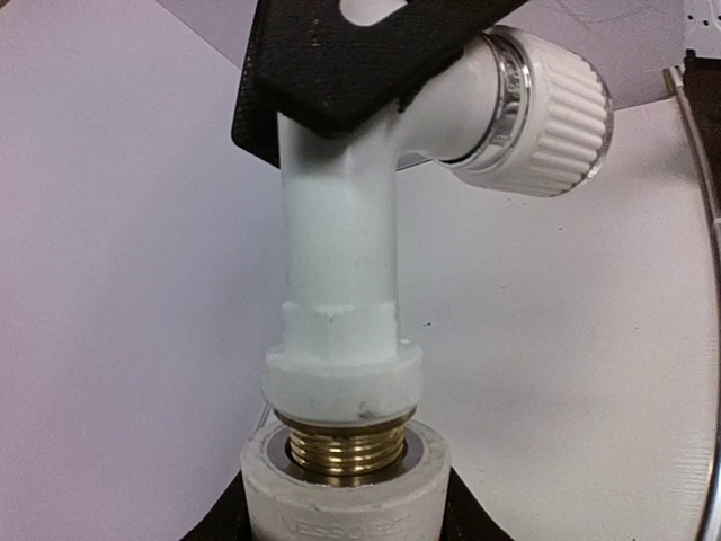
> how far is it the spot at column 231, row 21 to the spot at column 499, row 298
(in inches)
About 28.4 in apart.
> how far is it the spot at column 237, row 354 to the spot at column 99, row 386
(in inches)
About 11.0 in apart.
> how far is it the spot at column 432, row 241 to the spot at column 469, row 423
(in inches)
About 12.7 in apart.
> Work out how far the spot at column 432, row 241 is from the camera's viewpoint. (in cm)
That's 65.0 cm.
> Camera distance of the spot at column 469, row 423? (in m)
Roughly 0.423 m from the viewpoint.
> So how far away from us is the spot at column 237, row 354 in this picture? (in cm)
The camera is 72.8 cm from the spot at column 237, row 354.
